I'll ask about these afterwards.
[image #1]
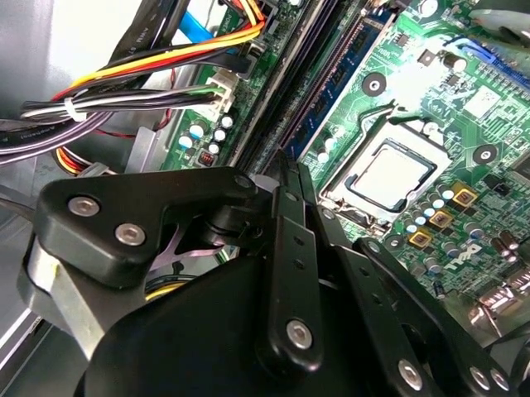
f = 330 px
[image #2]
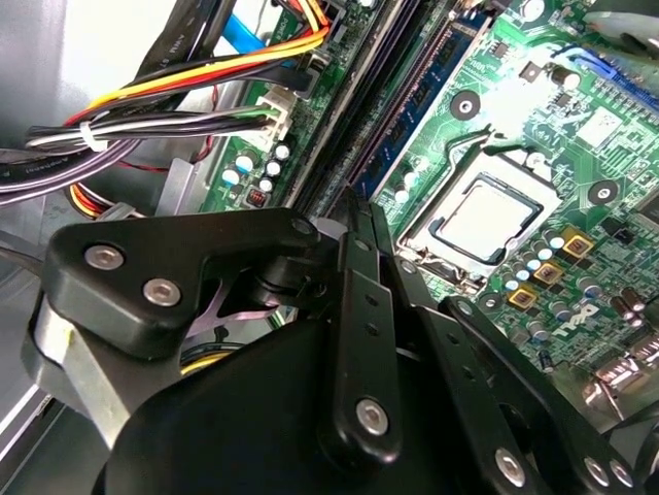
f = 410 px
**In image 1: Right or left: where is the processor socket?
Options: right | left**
right

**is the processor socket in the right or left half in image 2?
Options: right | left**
right

